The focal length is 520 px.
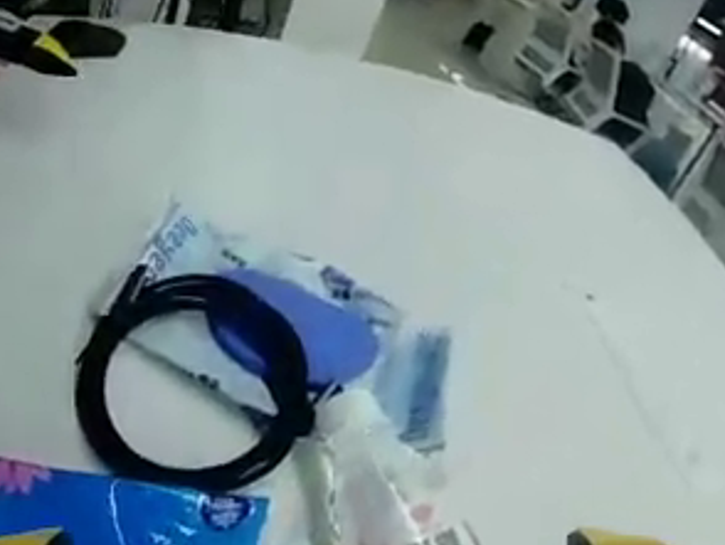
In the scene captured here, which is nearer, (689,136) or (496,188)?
(496,188)

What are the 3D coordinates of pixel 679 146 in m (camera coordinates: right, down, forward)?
(2.258, -0.915, 3.165)

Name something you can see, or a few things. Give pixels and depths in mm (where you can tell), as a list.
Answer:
- soft blue tissue pack (119, 543): 171 mm
- limp cable coil (198, 381)
- table (630, 297): 561 mm

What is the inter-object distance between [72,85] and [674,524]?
68.2cm

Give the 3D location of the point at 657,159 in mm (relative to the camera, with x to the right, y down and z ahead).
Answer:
(1947, -766, 3016)

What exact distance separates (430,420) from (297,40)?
213.4 cm

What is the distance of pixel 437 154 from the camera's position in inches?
24.38

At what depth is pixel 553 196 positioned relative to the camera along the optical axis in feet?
2.230

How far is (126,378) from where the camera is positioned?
0.256 meters

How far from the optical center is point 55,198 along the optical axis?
1.095 feet

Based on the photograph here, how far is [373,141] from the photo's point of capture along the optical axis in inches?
22.72

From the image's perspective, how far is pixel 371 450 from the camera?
0.776 ft

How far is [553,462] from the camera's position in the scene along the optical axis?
0.333 m

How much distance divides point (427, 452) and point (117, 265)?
0.224 meters

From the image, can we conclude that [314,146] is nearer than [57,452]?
No

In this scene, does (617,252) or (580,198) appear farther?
(580,198)

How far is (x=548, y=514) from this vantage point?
0.299 metres

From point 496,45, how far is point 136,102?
438.0 centimetres
